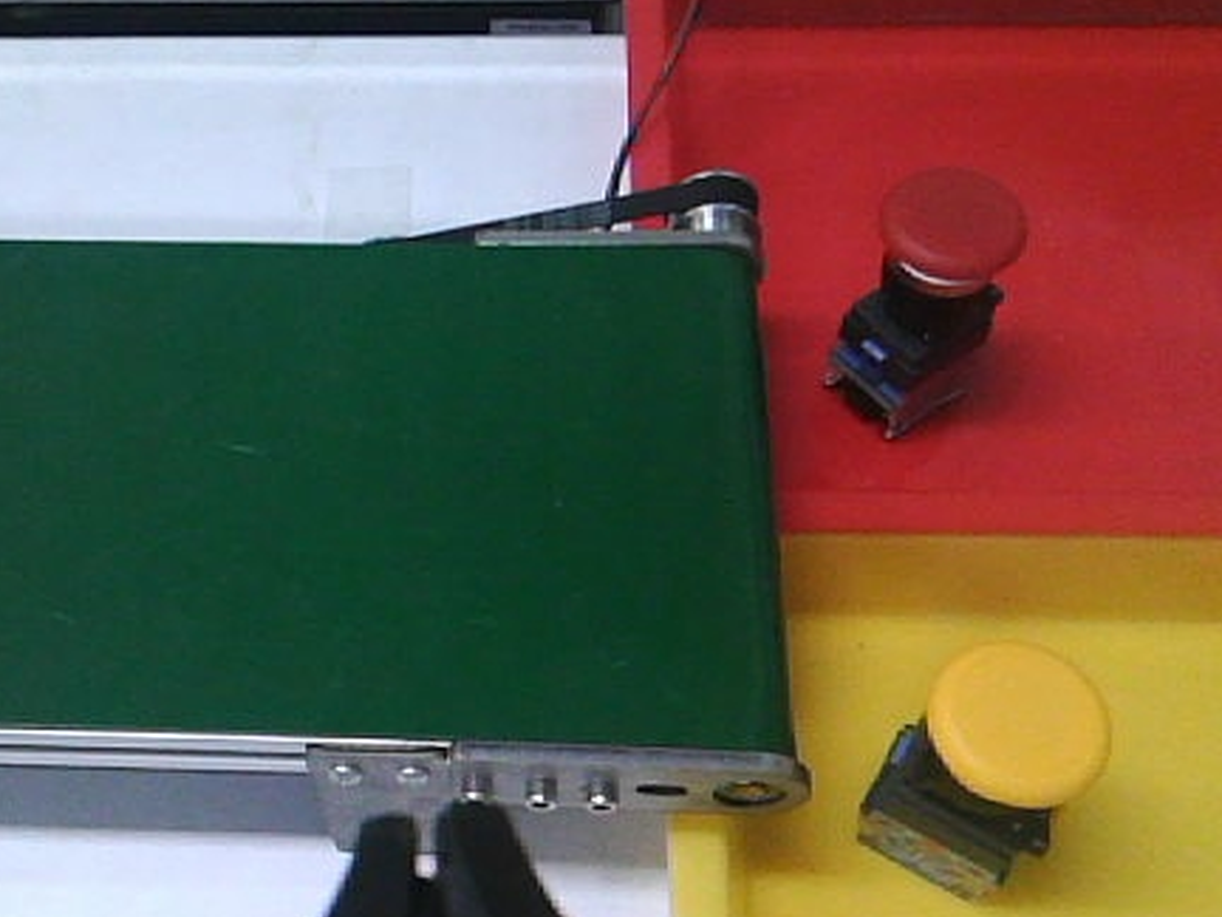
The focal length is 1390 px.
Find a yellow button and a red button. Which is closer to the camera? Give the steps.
Yellow button: pixel (1016, 723), depth ≈ 30.2 cm
Red button: pixel (954, 227), depth ≈ 37.1 cm
Depths: 30.2 < 37.1
Answer: yellow button
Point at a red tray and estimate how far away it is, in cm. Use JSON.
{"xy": [1130, 66], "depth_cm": 50.4}
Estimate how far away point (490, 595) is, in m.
0.335
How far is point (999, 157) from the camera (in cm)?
48.7
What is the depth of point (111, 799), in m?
0.389
